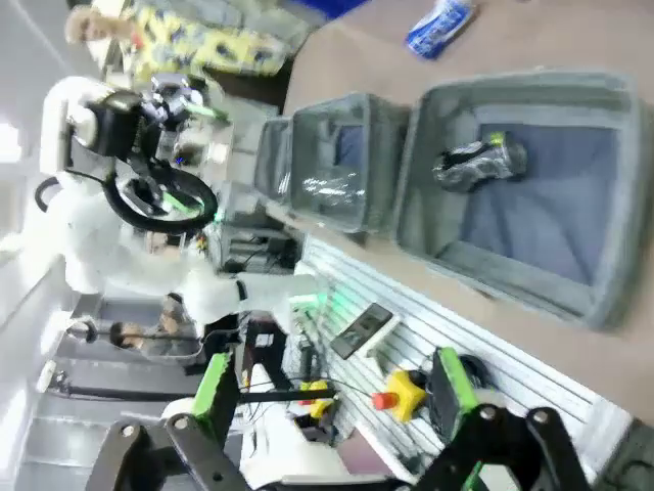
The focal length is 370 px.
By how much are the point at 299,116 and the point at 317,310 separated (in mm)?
576

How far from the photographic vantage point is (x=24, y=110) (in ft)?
7.736

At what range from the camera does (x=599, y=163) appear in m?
0.295

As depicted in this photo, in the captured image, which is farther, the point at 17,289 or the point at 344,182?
the point at 17,289

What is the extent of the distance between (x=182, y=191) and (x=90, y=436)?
3.462 meters

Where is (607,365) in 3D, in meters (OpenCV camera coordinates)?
(0.274, 0.110, 0.274)

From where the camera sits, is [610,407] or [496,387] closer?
[610,407]

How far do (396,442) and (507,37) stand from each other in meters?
0.780

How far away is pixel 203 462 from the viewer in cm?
7.8

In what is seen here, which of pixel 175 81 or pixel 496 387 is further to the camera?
pixel 496 387

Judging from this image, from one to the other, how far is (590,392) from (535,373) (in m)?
0.097

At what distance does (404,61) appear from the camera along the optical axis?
60.4cm

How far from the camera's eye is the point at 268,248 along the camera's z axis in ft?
9.350

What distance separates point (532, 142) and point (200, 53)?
3.682 ft

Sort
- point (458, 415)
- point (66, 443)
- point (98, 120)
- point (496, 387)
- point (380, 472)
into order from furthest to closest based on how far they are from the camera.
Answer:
1. point (66, 443)
2. point (380, 472)
3. point (496, 387)
4. point (98, 120)
5. point (458, 415)

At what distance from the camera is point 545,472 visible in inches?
2.84

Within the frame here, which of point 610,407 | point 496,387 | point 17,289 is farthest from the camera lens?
point 17,289

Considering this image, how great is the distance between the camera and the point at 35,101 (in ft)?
8.385

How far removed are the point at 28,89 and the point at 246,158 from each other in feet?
7.726

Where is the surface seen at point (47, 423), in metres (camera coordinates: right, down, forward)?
(-2.562, 1.566, 2.418)

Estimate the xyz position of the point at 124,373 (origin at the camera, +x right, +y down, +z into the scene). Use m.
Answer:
(-2.643, 1.573, 4.134)

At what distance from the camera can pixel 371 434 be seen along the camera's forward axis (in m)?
0.741

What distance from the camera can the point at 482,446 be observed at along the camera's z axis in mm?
82
